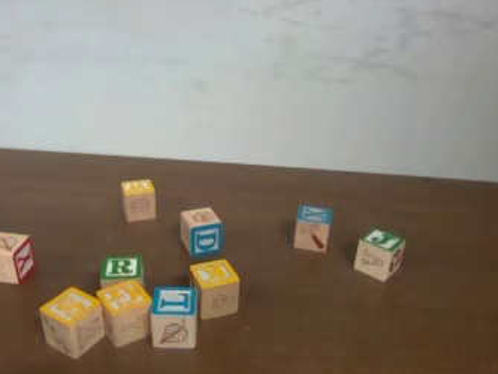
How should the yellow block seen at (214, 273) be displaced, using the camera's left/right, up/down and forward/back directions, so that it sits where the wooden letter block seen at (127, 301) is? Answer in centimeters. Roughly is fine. Left: 6 cm, down: 2 cm, back: 3 cm
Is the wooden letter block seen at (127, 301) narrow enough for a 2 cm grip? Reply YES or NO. NO
